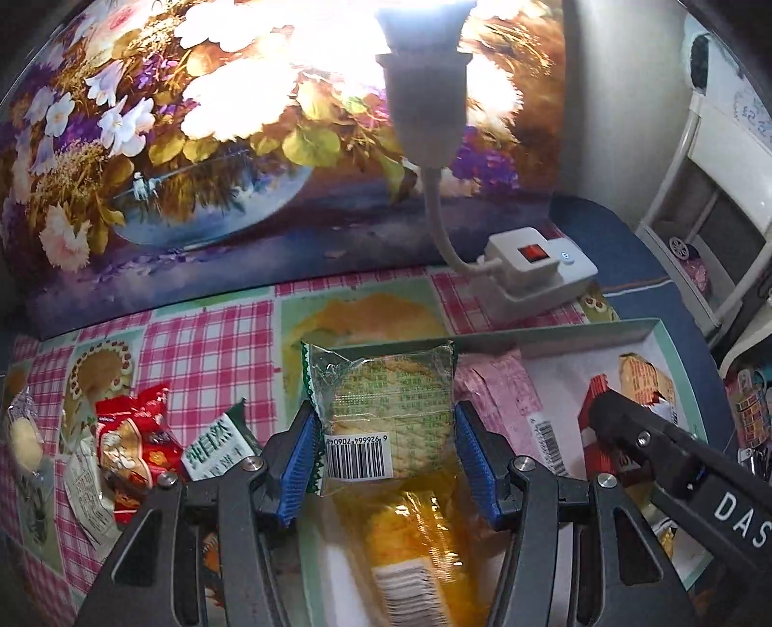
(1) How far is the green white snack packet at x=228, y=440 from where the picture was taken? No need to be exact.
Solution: 13 cm.
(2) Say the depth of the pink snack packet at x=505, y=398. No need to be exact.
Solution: 13 cm.
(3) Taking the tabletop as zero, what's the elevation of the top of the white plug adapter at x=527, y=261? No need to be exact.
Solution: 5 cm.
